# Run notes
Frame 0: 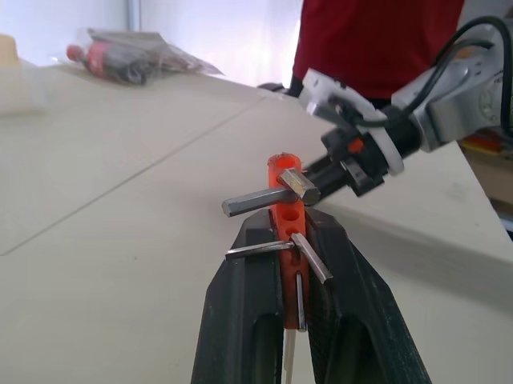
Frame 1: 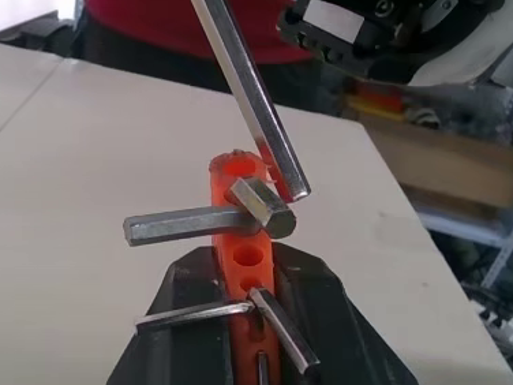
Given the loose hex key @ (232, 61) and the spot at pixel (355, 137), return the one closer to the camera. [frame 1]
It looks like the loose hex key @ (232, 61) is nearer.
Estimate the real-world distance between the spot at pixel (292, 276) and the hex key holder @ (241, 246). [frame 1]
Looks like 0.9 cm.
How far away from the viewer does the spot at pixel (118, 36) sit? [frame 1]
Roughly 78.1 cm from the viewpoint.
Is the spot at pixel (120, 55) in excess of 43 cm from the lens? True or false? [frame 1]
True.
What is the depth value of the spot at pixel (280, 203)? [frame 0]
Roughly 8.2 cm from the viewpoint.
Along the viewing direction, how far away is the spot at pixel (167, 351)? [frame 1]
That's 6.5 cm.
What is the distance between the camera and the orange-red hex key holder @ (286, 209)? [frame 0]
Estimated at 8.1 cm.
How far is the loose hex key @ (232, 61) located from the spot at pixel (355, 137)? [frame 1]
Best guess: 61.9 cm.
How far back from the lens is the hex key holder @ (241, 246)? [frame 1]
I'd estimate 8.1 cm.
